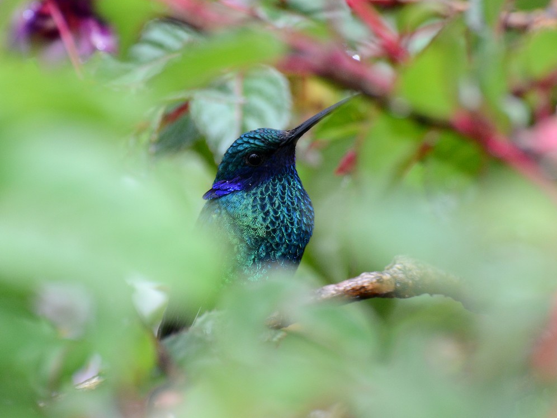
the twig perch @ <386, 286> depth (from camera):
28.9 centimeters.
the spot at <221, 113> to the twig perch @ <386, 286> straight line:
8.2 centimeters.
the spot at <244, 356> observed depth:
21.3 centimeters.
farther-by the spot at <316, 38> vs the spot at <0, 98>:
15.6 centimeters.
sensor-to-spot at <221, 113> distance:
32.8 centimeters.
